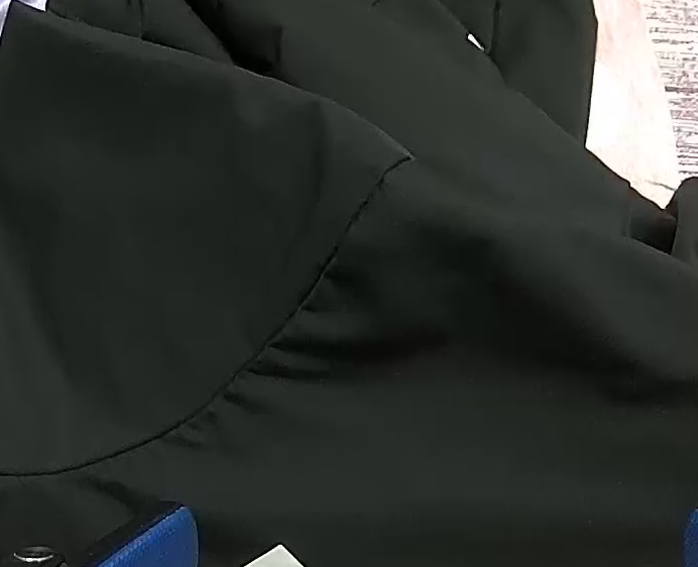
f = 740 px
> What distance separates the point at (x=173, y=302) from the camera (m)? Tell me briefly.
I'd estimate 0.295 metres.
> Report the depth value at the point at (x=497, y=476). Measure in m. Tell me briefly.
Roughly 0.248 metres from the viewpoint.
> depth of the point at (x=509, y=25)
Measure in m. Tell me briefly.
0.425 metres or so.
